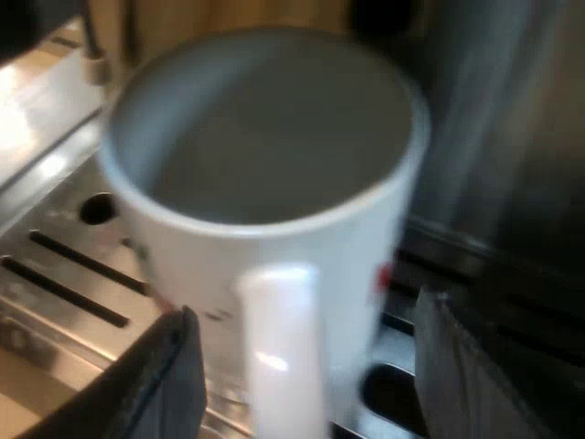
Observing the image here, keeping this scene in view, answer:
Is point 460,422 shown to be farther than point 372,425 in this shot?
No

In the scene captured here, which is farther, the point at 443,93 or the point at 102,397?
the point at 443,93

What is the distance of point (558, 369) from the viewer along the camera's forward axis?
0.651 feet

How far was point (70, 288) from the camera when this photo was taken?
222 millimetres

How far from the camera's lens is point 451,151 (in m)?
0.203

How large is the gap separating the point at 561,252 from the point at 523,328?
0.107ft

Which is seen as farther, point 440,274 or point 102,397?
point 440,274

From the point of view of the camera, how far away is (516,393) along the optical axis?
0.264 ft

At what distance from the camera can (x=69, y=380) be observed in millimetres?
198

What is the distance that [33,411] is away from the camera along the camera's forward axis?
20.9 centimetres

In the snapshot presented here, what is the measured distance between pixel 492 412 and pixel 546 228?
5.45 inches

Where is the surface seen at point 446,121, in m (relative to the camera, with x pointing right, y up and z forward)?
(0.051, 0.038, 0.195)

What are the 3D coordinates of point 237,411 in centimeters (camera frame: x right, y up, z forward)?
(-2.1, -6.1, 18.8)

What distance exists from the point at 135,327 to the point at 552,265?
0.528 feet

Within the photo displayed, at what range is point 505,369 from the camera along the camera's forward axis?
0.087 meters

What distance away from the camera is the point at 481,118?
0.620 ft

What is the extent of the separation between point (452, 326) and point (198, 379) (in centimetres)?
5.1
